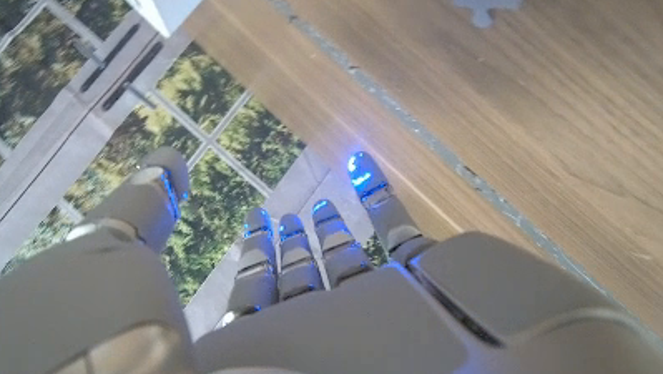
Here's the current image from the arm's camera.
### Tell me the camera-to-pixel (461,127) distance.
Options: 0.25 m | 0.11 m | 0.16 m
0.25 m

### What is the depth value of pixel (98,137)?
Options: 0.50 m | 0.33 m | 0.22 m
0.50 m

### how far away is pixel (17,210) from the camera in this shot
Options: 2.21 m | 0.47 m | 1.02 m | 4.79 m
0.47 m

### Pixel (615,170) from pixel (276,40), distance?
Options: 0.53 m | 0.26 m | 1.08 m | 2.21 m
0.26 m

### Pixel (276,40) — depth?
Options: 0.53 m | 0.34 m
0.34 m

